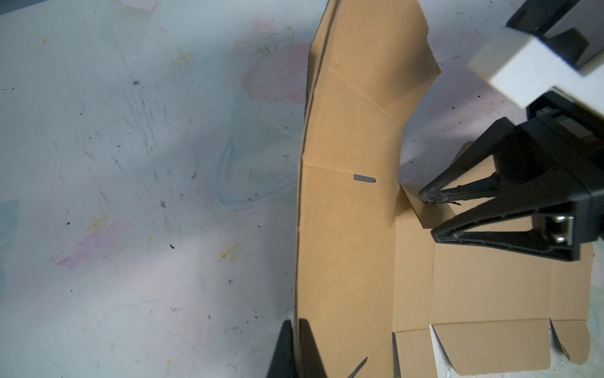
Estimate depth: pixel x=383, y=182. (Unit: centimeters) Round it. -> 20 cm
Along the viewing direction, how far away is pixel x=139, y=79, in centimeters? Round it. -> 24 cm
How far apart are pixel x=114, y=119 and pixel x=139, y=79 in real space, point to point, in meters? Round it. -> 0.05 m
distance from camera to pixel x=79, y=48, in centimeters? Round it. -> 24 cm
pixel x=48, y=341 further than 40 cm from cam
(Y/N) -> N
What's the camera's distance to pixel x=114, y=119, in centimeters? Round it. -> 24 cm
